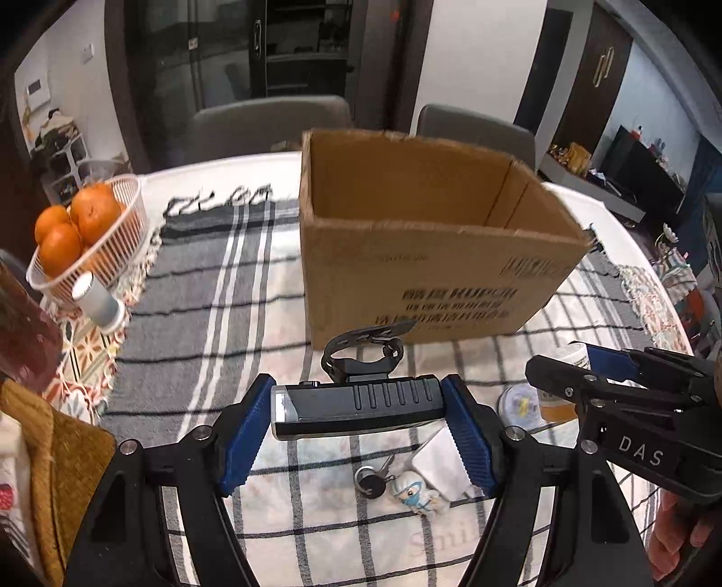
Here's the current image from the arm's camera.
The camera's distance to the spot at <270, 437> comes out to 212 millimeters.
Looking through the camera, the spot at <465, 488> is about 178 millimeters away.
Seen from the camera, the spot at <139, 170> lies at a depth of 1101 millimeters.
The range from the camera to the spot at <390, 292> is 189 millimeters.
